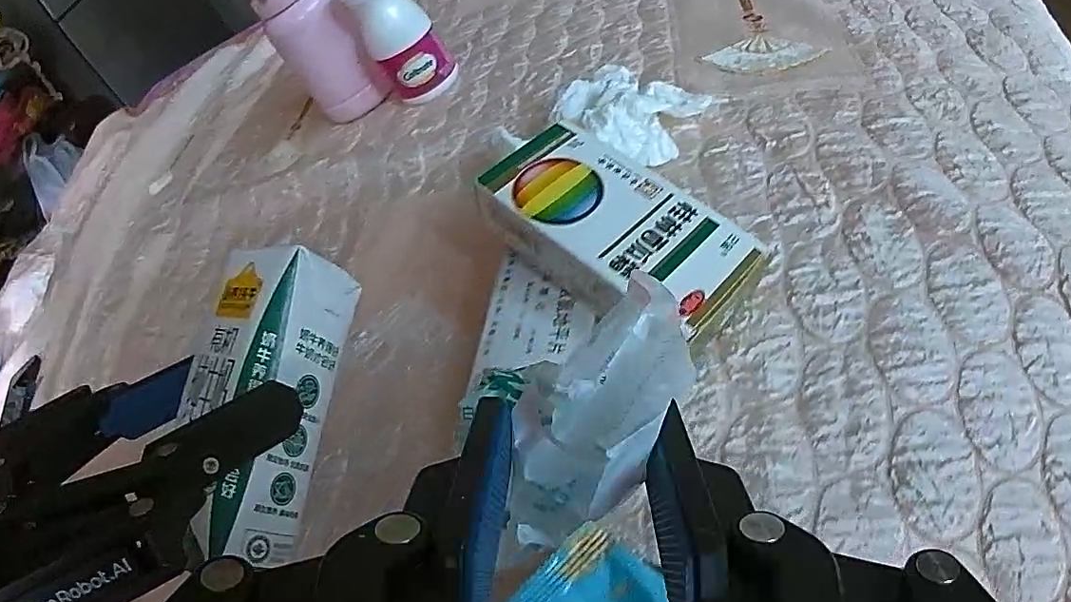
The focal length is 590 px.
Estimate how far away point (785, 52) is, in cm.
29.4
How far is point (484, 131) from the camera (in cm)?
34.5
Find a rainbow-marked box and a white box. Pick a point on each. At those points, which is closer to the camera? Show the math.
Rainbow-marked box: at (588, 218), depth ≈ 20.8 cm
White box: at (282, 313), depth ≈ 17.3 cm
Depths: 17.3 < 20.8
Answer: white box
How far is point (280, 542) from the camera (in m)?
0.161
